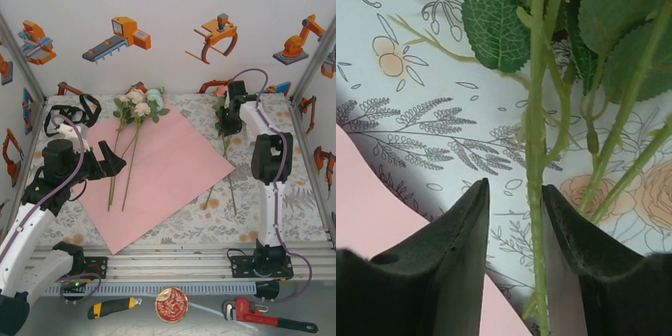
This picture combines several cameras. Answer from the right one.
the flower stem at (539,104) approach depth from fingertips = 0.022 m.
